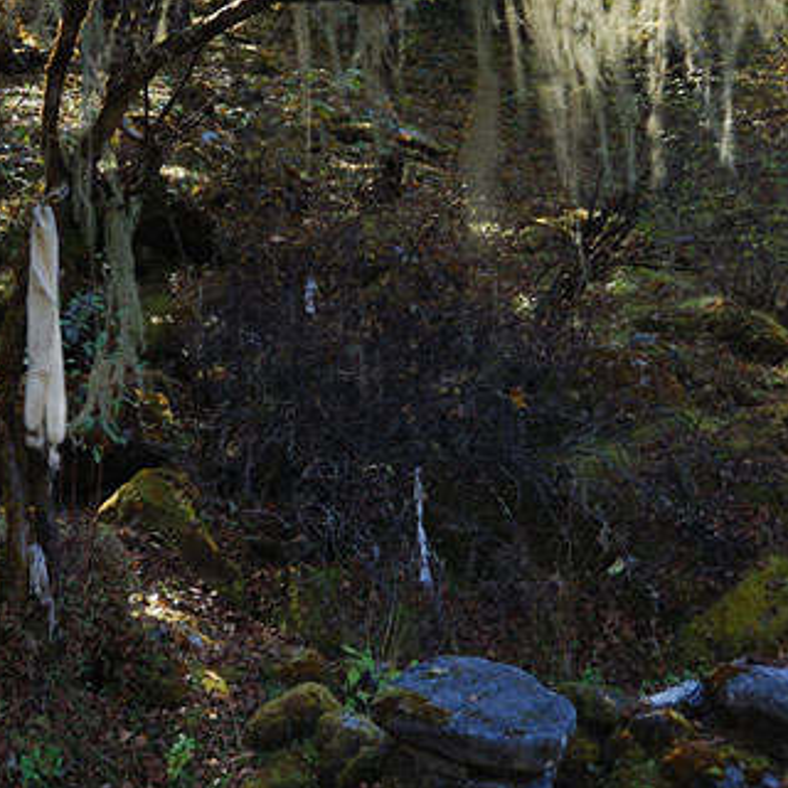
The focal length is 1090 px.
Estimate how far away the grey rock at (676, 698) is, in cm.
485.9
